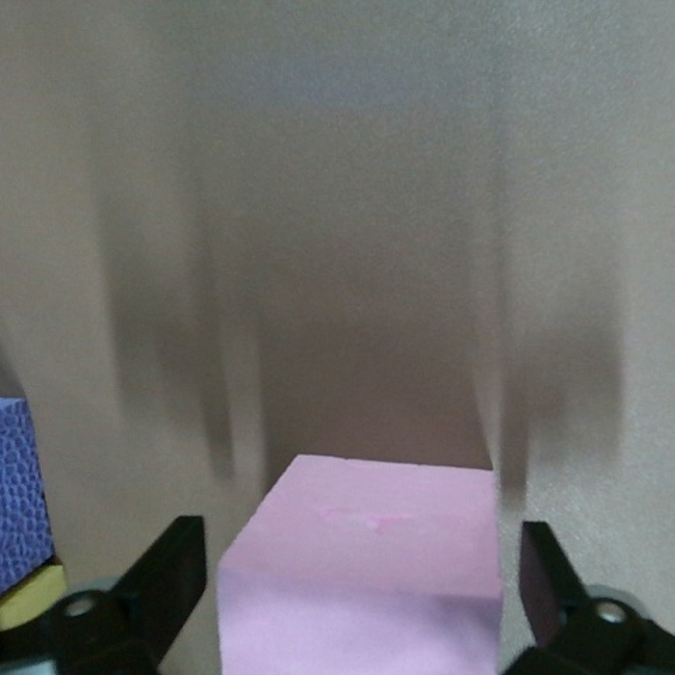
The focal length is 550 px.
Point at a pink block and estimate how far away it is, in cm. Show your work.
Position in the image: (360, 570)
Edges: (220, 565), (498, 565)
Size in the image = 498 − 220 = 278 px
Physical size ≈ 5.7 cm
Distance from the camera = focal length × physical size / size in the image = 550 × 5.7 / 278 = 11.3 cm
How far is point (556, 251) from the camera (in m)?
0.150
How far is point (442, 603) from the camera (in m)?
0.102
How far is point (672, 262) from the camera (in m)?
0.147
